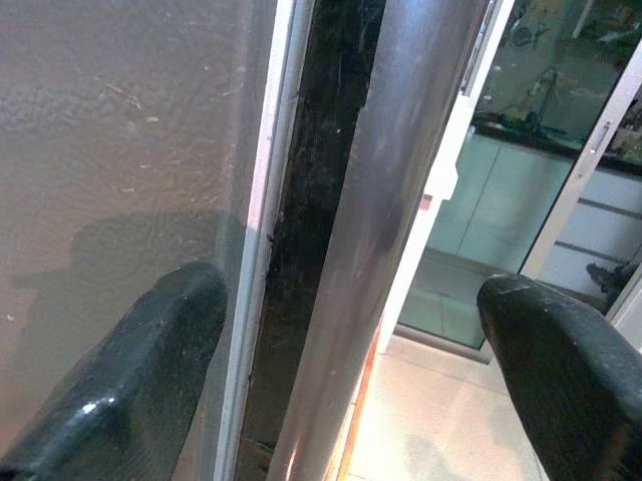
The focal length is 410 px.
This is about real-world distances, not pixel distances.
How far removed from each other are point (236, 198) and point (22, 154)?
2.32 inches

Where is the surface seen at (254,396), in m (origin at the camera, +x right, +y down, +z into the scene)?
(-0.022, 0.051, 0.133)

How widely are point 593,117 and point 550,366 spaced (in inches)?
48.67

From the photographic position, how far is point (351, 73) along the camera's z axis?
84mm

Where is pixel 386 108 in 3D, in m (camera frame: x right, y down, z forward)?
(0.013, -0.028, 0.087)

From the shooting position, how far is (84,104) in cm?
9.7

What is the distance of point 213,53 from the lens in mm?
88

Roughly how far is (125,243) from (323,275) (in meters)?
0.056

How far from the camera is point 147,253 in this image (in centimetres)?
11.5

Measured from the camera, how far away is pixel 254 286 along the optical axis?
109 millimetres

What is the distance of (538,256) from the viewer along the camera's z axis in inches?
48.29

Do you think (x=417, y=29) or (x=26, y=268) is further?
(x=26, y=268)

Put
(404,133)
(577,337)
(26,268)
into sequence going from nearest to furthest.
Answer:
(577,337)
(404,133)
(26,268)

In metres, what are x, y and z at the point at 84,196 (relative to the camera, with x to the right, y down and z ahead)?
(-0.064, -0.011, 0.110)

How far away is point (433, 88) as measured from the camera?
8.7 cm

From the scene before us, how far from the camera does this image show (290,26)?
0.082m

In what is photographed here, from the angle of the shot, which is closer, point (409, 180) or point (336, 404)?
point (409, 180)

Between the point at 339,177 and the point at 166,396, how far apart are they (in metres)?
0.056

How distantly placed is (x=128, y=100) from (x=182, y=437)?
0.074 metres

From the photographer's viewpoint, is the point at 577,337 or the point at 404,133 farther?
the point at 404,133

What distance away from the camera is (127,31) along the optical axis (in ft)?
0.290

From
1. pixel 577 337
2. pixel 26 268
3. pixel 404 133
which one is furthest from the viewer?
pixel 26 268
